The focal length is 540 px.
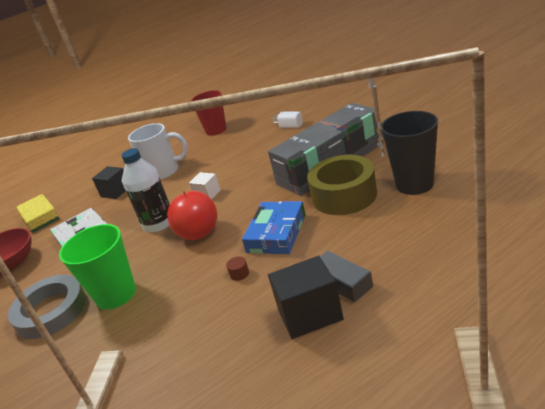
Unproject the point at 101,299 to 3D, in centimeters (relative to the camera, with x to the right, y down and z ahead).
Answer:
(-25.1, 14.0, 77.8)

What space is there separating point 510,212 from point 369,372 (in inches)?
13.23

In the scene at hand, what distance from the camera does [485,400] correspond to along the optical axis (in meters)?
0.537

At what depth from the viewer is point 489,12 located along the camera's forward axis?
1479mm

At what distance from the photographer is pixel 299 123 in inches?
45.41

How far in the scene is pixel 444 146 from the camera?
3.161 ft

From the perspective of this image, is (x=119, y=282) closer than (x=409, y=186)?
Yes

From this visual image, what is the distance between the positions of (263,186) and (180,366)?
411mm

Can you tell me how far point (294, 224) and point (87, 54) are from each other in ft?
5.611

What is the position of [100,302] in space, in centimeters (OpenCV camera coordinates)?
(-25.6, 14.6, 78.5)

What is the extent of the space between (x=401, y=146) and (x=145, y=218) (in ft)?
1.457

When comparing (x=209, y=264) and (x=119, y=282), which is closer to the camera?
(x=119, y=282)

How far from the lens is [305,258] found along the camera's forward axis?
0.793 meters

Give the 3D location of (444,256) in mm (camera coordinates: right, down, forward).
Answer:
(229, 70, 734)

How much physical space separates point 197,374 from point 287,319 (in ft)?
0.428

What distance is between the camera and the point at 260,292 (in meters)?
0.753

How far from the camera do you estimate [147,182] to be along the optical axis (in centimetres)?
89.6

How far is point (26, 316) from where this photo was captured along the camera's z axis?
81.8 cm

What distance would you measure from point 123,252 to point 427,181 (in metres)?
0.476

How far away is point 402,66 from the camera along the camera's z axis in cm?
37.1
